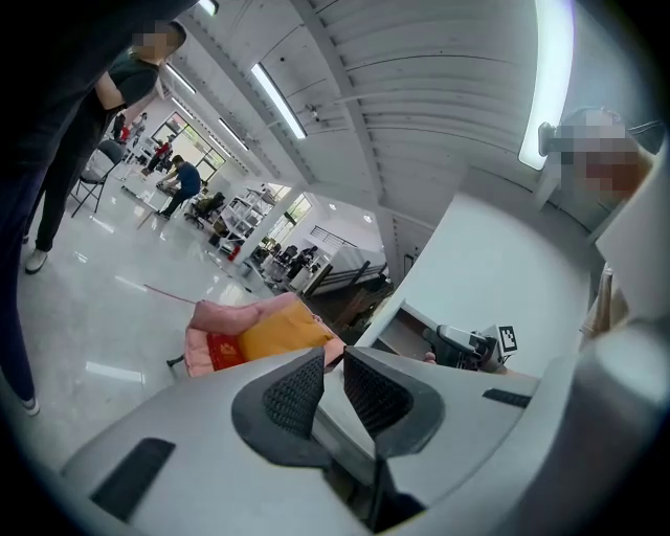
Input: Okay, the surface at x=419, y=221 versus the surface at x=388, y=217: which one's closer to the camera?
Output: surface at x=419, y=221
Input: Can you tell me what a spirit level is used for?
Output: It is used to check whether a surface is perfectly horizontal or vertical.
Input: Hey, which is nearer the camera, the spot near x=222, y=352 or the surface at x=391, y=176?
Output: spot near x=222, y=352
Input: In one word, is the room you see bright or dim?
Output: Bright
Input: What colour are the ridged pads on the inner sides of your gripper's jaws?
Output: Black or dark grey
Input: What is the depth value of the surface at x=449, y=151? (in feet)
Output: 3.9
Input: What's the z-distance of the surface at x=210, y=262 from the camera? (in feet)
Output: 8.6
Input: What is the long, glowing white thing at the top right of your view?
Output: It is a ceiling light.
